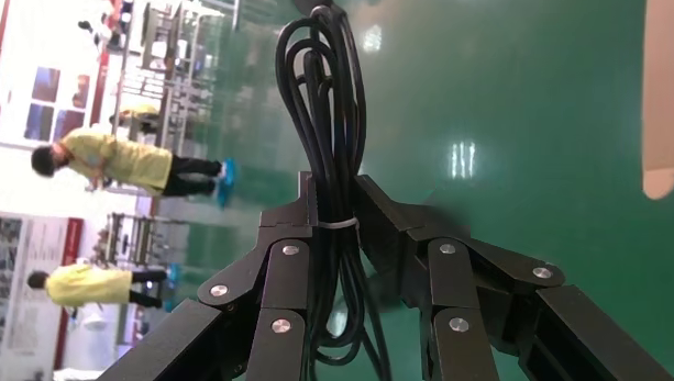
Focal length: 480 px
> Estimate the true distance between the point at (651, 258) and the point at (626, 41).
23.1 cm or so.
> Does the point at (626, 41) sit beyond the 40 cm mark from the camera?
Yes
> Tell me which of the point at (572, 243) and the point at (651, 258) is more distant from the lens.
It's the point at (572, 243).
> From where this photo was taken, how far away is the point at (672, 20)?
Its depth is about 48.5 cm.
